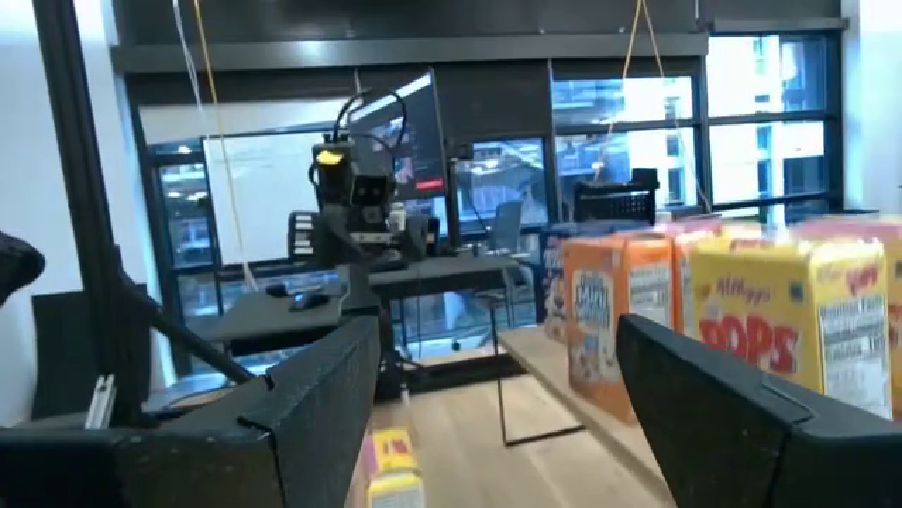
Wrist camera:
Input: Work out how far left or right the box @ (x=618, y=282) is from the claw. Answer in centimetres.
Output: 9.4 centimetres to the right.
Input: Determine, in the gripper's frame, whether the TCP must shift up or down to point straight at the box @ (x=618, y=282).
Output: Down.
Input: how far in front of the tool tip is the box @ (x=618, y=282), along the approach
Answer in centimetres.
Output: 18.2 centimetres.
